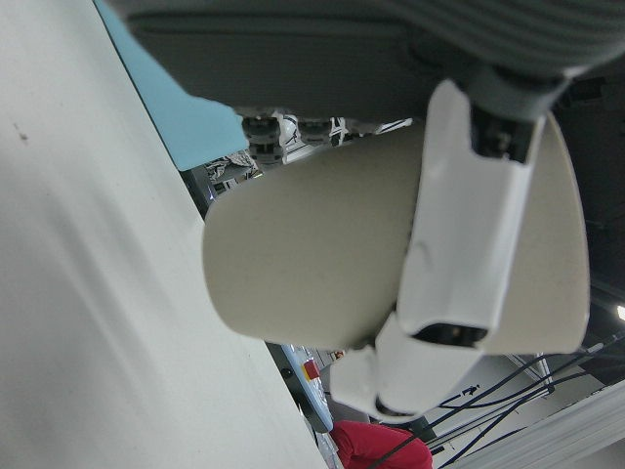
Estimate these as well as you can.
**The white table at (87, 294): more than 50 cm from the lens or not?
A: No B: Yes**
A

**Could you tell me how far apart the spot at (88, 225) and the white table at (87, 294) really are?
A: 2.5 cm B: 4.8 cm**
B

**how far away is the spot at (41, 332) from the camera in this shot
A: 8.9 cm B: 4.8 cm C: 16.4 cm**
C

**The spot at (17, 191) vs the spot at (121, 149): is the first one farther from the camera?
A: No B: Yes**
A

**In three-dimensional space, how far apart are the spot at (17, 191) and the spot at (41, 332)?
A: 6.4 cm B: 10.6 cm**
A

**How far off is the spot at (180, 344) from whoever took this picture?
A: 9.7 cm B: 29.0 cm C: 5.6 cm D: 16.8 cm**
B

